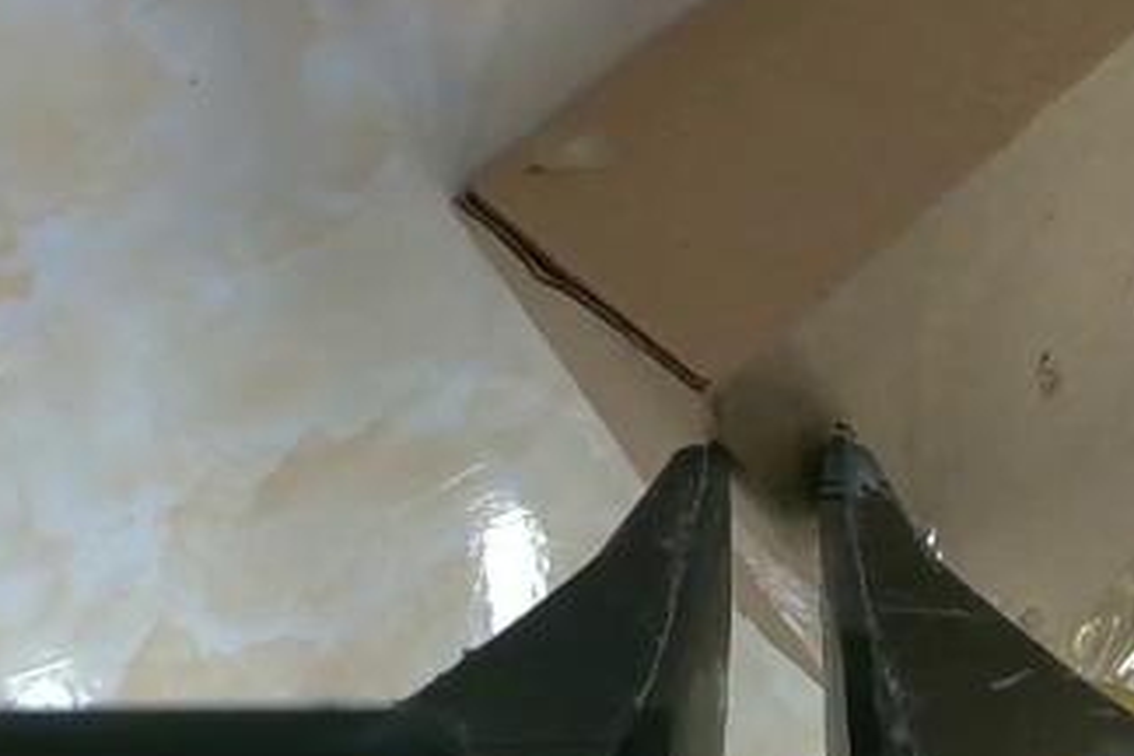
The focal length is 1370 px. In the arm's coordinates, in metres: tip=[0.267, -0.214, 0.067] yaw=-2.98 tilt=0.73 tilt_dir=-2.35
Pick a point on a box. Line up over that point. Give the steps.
Box: pixel (1020, 180)
Spot straight below the gripper: (630, 371)
Gap right in the image: about 0.029 m
Gap up in the image: about 0.030 m
Image right, in the arm's axes = (cos(yaw), sin(yaw)) = (cos(-2.98), sin(-2.98)) = (-0.987, -0.161)
Image up, in the arm's axes = (-sin(yaw), cos(yaw)) = (0.161, -0.987)
Move = gap right * image right + gap up * image up = 0.029 * (-0.987, -0.161) + 0.030 * (0.161, -0.987) = (-0.024, -0.034) m
Target = tip + move = (0.267, -0.214) + (-0.024, -0.034) = (0.243, -0.248) m
Distance to move = sqrt((-0.024)^2 + (-0.034)^2) = 0.042 m
Lined up before the move (within 0.02 m)? 0.042 >= 0.02, so no
